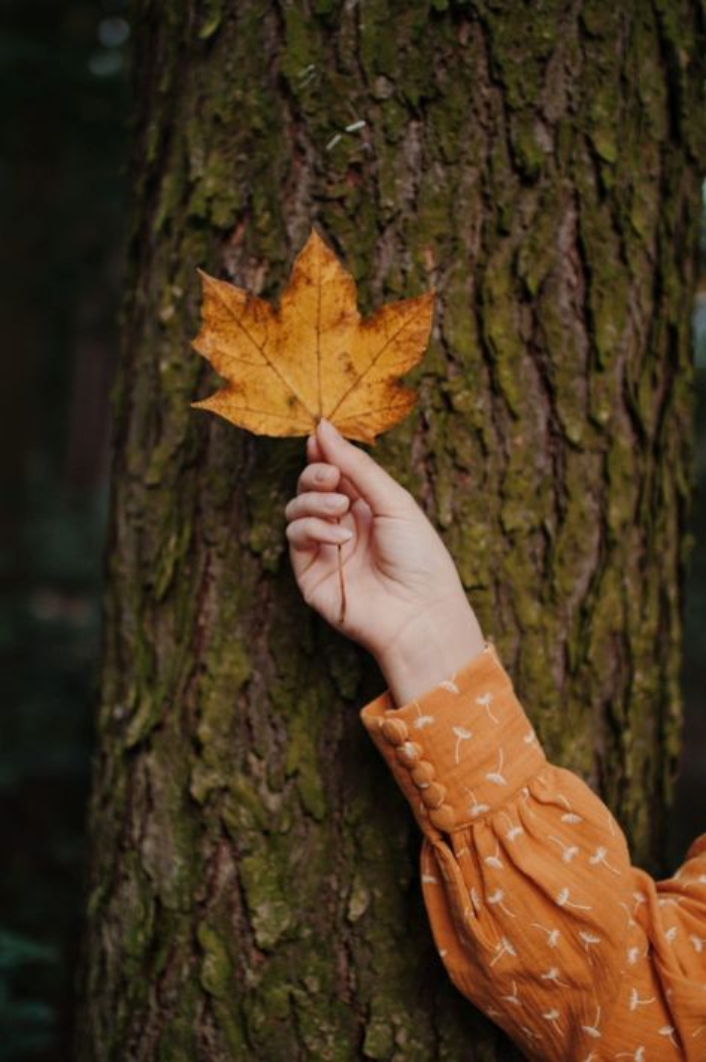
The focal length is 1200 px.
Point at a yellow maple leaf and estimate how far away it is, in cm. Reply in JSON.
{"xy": [311, 351], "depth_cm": 58.2}
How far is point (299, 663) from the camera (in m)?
0.628
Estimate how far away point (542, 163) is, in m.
0.634
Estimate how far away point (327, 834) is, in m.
0.625
